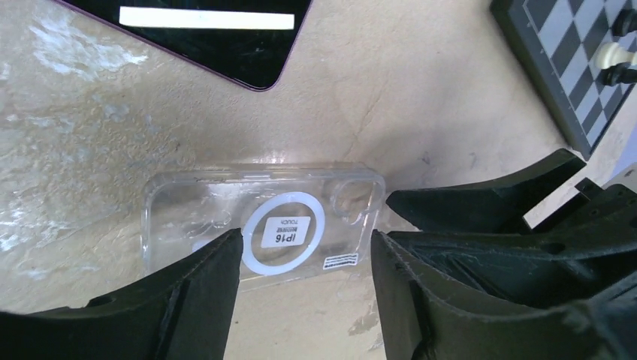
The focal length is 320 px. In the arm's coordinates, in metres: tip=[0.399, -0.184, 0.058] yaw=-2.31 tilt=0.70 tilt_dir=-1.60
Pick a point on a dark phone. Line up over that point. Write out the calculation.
Dark phone: pixel (242, 54)
Going straight down, the gripper lands at: (267, 199)
Error right in the picture ≈ -0.010 m
Error up in the picture ≈ 0.076 m
Picture right, in the arm's axes = (cos(yaw), sin(yaw)) = (cos(-2.31), sin(-2.31)) = (-0.674, -0.739)
Picture up, in the arm's axes = (-sin(yaw), cos(yaw)) = (0.739, -0.674)
Move = error right × picture right + error up × picture up = -0.010 × (-0.674, -0.739) + 0.076 × (0.739, -0.674) = (0.063, -0.044) m
Goal = tip + move = (0.399, -0.184) + (0.063, -0.044) = (0.462, -0.228) m
Length of the move = √(0.063² + (-0.044)²) = 0.077 m
Already lined up (within 0.02 m)? 0.077 ≥ 0.02, so no
